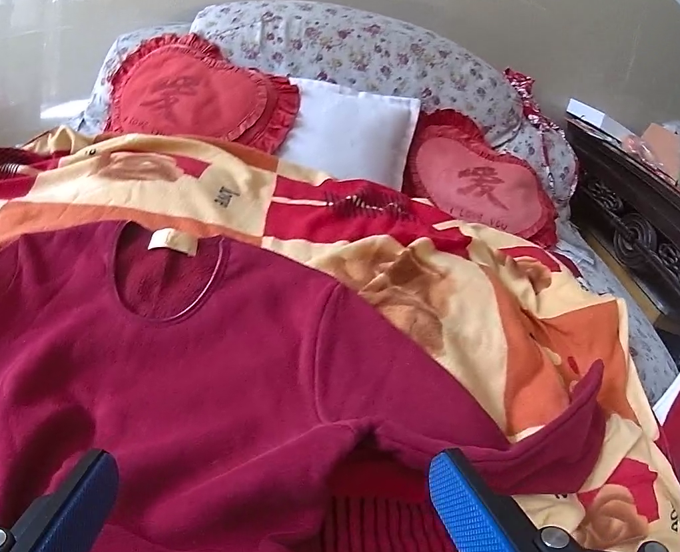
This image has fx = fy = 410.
The surface at (x=523, y=431) appears at a camera distance of 13.7 inches.
Relative to the camera, the surface at (x=241, y=254) sits at a depth of 14.3 inches.
From the lens, the surface at (x=263, y=149) is about 30.4 inches away.
